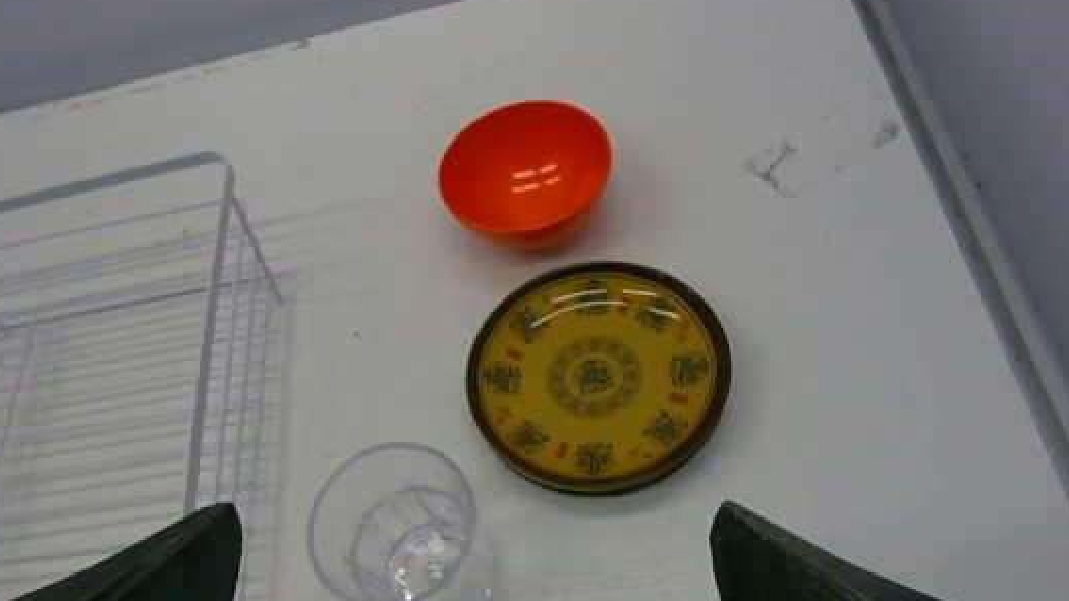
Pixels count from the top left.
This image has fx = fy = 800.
1. Estimate depth: the dish rack. Use inches.
~23.5 in.
2. Estimate the distance from the camera to the yellow-patterned olive plate. Use inches.
~18.6 in.
3. What does the yellow-patterned olive plate measure across (inches)?
~5.9 in.
